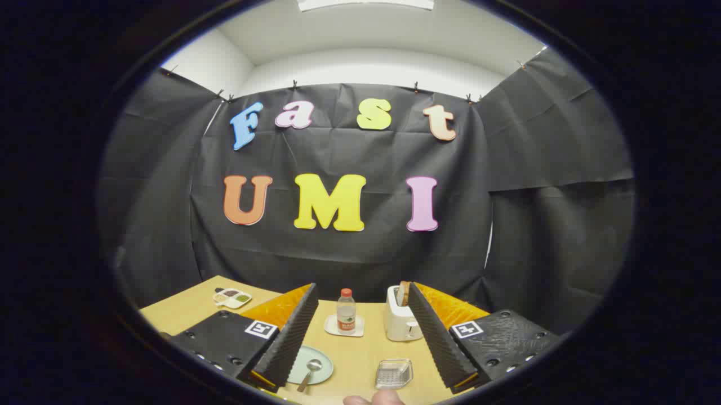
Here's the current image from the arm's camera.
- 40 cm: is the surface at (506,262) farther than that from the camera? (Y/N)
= Y
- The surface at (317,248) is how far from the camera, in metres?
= 0.847
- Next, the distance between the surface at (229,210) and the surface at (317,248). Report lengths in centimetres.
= 58.6
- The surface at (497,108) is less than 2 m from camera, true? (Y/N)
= Y
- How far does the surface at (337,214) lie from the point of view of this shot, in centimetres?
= 87.1
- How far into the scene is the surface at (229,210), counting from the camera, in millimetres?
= 823
